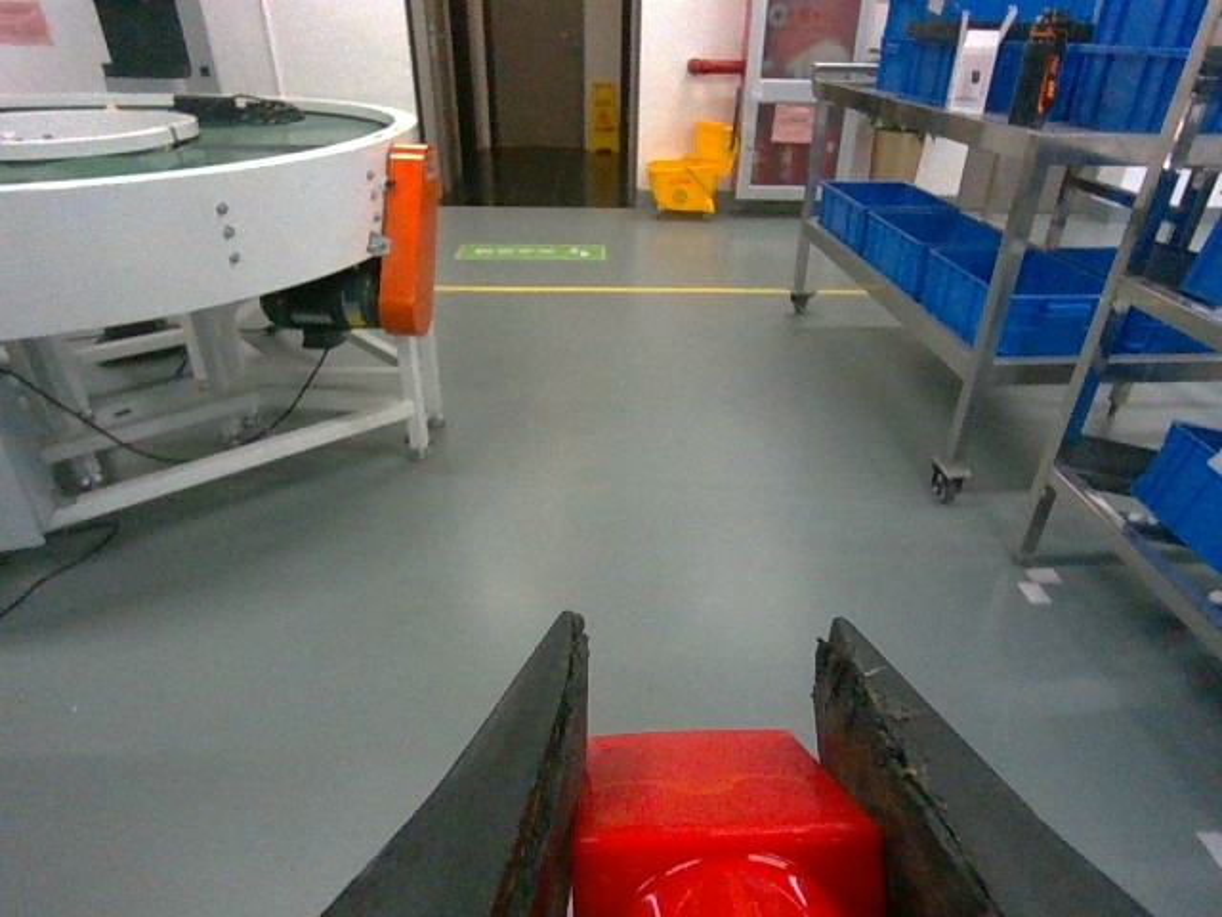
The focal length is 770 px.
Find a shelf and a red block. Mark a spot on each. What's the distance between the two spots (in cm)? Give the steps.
Shelf: pixel (997, 306), depth ≈ 175.2 cm
Red block: pixel (726, 822), depth ≈ 7.9 cm
Difference in the image plane ≈ 95.9 cm
Depth difference = 175.2 − 7.9 = 167.3 cm
Straight-line distance = √(difference in the image plane² + depth difference²) = √(95.9² + 167.3²) = 192.8 cm
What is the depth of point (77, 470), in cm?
195.9
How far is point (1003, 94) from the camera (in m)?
2.04
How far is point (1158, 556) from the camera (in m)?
1.40
